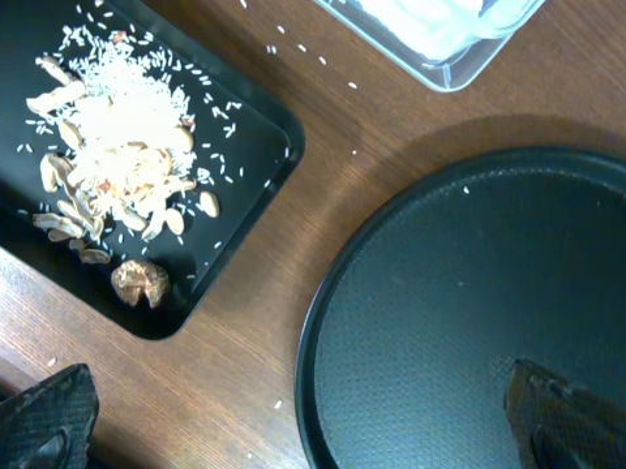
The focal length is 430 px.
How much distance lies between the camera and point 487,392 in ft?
1.14

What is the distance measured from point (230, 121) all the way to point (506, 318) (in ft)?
0.87

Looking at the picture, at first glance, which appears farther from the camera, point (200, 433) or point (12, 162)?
point (200, 433)

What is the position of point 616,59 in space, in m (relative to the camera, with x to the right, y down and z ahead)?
(0.232, -0.134, 0.325)

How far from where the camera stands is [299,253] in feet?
1.08

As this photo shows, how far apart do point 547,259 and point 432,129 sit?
0.454 feet

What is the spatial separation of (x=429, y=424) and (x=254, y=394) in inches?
5.75

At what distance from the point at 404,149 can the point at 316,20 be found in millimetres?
115

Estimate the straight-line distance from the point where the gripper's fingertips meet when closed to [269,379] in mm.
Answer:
260

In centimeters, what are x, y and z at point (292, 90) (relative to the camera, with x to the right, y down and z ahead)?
(-1.5, -10.7, 31.6)

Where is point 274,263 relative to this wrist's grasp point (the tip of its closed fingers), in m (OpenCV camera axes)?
(-0.027, -0.011, 0.234)

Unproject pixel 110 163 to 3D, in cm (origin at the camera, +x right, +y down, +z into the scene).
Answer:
(-15.0, -5.2, 30.8)

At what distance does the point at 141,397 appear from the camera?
0.34 m

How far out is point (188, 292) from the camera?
0.33 metres

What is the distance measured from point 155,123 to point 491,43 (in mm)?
253

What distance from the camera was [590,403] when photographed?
7.2cm

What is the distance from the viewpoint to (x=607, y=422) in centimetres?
6.6

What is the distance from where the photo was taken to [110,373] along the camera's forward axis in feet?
1.09

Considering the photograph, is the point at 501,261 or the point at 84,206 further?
the point at 501,261

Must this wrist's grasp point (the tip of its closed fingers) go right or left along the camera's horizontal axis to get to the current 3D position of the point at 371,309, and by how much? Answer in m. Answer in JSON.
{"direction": "right", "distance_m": 0.048}

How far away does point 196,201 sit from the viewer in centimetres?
31.9

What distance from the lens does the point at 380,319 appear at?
0.34m

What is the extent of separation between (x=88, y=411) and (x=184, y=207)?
241 mm

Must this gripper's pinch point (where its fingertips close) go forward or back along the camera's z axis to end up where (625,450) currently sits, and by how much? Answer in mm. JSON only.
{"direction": "back", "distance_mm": 33}
